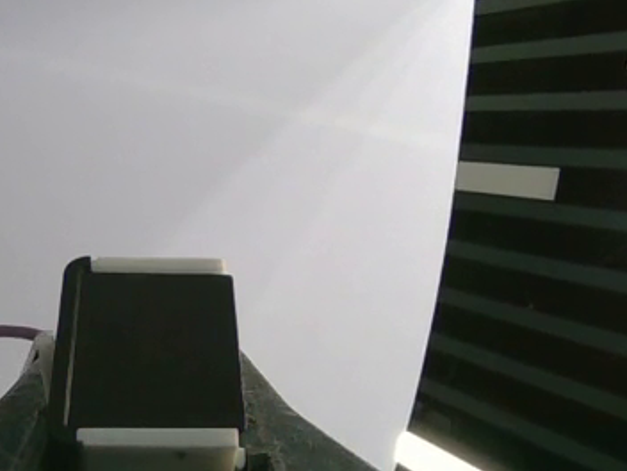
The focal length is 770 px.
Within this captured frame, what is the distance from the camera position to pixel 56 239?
0.719 meters

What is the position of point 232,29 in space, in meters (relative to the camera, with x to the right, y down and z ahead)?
(-0.085, -0.209, 0.791)

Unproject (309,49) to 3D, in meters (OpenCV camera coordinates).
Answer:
(-0.008, -0.197, 0.841)

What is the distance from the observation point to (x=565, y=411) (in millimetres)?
2275

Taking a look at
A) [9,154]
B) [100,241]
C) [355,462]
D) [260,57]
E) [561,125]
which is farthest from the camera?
[561,125]

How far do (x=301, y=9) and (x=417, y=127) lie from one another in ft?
0.647

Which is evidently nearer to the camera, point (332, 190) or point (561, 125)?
point (332, 190)

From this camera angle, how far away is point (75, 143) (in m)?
0.718

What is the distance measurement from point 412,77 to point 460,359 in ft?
6.016

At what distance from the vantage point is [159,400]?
0.291 ft

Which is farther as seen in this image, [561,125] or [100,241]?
[561,125]

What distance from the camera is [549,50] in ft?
7.712

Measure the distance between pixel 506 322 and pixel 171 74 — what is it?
1.908 meters

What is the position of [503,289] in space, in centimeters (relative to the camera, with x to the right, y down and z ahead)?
(56.4, 17.0, 251.0)

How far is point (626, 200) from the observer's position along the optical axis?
2093 mm

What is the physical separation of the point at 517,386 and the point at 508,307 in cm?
23.7

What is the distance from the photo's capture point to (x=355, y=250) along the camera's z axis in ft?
2.964

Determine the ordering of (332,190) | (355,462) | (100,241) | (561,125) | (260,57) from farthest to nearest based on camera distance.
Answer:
(561,125) > (332,190) > (260,57) > (100,241) > (355,462)

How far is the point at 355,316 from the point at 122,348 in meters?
0.830

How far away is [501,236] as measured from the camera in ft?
8.242

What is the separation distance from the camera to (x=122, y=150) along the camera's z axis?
744 millimetres

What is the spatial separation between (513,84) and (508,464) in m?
1.123

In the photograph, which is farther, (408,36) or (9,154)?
(408,36)
